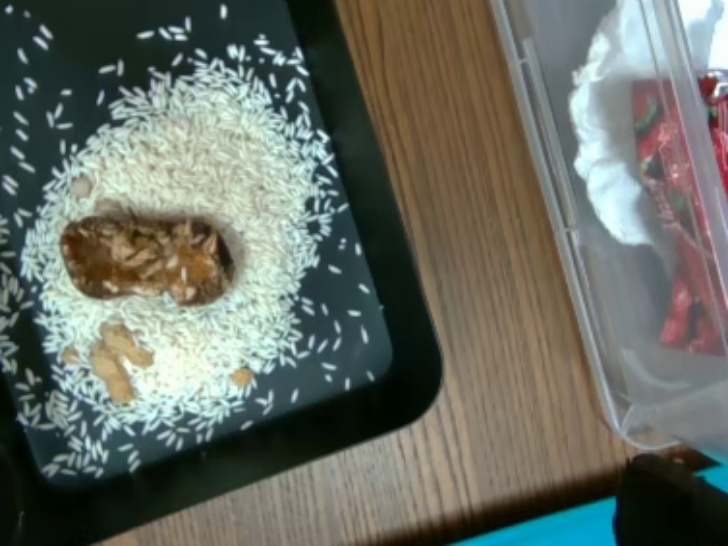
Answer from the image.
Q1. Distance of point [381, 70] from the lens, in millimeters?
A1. 295 mm.

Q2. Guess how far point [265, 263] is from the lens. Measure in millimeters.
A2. 281 mm.

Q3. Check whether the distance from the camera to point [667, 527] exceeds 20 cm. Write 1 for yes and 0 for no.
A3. 0

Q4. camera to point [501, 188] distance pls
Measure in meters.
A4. 0.312 m.

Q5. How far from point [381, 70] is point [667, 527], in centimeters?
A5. 24.8 cm.

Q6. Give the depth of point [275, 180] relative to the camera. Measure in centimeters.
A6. 28.1 cm.

